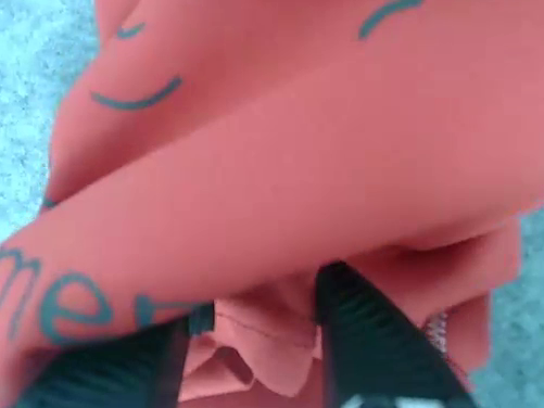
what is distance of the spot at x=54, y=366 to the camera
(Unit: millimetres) 87 mm
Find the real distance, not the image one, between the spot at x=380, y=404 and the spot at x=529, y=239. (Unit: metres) 0.098 m
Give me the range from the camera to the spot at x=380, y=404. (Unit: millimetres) 80 mm
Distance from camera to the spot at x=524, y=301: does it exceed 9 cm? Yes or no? Yes
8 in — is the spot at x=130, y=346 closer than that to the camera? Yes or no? Yes
